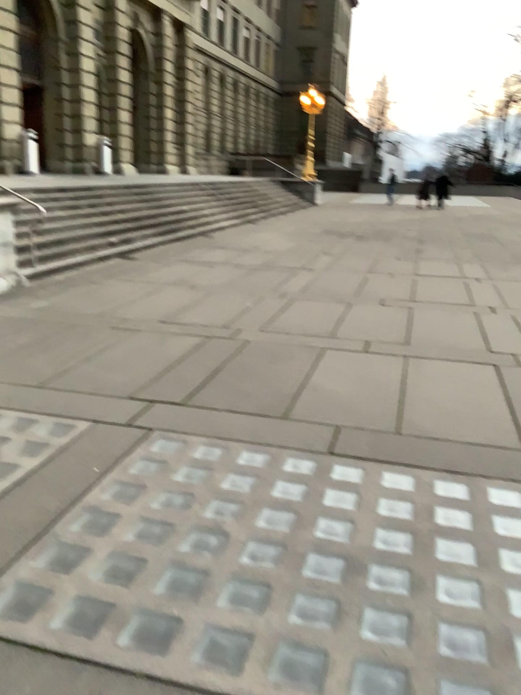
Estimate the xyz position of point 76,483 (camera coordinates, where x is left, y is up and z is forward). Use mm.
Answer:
(938, -733, 2961)

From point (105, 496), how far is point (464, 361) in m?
3.29

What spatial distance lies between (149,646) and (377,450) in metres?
1.81

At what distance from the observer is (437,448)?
3.43 m

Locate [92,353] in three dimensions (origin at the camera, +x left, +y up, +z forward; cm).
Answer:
(143, -11, 495)

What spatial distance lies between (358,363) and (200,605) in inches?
117

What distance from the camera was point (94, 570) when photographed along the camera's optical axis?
2.35m

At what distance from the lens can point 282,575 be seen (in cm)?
234

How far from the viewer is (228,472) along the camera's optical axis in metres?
3.13

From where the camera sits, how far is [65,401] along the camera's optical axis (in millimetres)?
4000

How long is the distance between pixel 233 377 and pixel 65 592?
2461 millimetres

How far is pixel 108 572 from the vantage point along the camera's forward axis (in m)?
2.34

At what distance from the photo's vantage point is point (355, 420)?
12.5ft

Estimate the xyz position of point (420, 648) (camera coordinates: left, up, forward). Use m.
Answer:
(-0.56, -1.07, 2.01)

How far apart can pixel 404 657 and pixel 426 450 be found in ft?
5.10

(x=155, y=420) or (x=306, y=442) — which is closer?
(x=306, y=442)

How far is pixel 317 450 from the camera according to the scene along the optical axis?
11.0 ft

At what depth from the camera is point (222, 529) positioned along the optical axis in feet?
8.67

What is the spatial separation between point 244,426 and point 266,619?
65.2 inches
